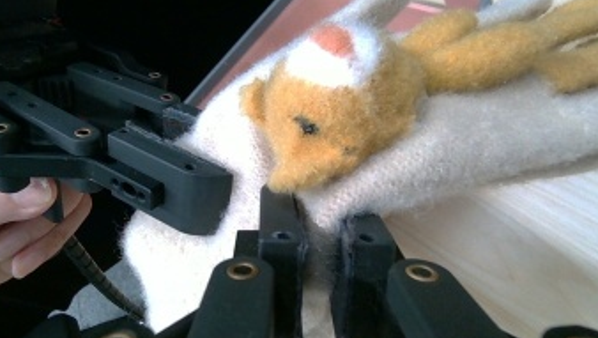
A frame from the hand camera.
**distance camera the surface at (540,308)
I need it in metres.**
About 0.220 metres from the camera.

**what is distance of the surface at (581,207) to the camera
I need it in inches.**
Maybe 9.3 inches.

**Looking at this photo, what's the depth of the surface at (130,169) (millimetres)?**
116 millimetres or so.

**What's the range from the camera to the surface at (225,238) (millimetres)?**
114 millimetres or so.

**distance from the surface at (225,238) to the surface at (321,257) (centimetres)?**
About 3.5 centimetres, straight-line.

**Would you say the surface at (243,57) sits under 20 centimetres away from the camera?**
no

